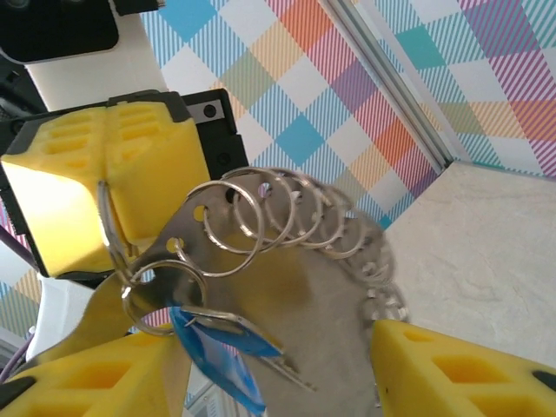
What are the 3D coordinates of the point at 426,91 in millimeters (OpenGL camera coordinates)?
(331, 257, -737)

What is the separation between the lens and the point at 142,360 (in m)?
0.07

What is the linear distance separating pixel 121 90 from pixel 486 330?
58.0 cm

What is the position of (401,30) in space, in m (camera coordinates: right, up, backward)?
(0.244, 0.342, -0.647)

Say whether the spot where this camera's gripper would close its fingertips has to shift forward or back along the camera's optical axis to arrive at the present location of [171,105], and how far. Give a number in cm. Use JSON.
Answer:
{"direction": "forward", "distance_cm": 2.0}

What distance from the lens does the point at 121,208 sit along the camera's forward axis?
0.07 meters

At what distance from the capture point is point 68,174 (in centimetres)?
7.6

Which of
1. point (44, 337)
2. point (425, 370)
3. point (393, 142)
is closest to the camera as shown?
point (425, 370)

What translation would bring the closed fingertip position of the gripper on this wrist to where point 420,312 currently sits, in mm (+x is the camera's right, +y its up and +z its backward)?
(262, -149, -515)

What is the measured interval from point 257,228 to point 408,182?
0.88 meters

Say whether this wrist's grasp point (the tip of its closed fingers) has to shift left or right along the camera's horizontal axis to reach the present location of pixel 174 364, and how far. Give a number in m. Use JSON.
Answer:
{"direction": "left", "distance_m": 0.025}

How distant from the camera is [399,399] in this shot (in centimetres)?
7.2

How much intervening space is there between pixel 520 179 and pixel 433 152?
0.757 ft

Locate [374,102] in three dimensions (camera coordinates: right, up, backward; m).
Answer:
(0.237, 0.251, -0.800)

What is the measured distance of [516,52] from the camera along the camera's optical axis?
0.49 meters

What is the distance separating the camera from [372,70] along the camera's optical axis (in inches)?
30.37

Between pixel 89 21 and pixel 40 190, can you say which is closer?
pixel 40 190

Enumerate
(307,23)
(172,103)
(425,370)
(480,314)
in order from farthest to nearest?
(307,23) > (480,314) > (172,103) > (425,370)

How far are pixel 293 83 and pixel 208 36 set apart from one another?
0.20 metres

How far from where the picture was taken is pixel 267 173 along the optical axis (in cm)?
8.8

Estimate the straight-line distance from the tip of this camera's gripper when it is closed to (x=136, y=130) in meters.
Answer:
0.07

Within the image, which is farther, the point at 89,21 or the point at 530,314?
the point at 530,314

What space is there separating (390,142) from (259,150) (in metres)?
0.33

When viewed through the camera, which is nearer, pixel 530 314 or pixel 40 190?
pixel 40 190

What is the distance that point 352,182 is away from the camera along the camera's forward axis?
841 millimetres

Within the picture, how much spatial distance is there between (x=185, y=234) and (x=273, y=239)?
2.1 centimetres

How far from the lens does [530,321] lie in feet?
1.57
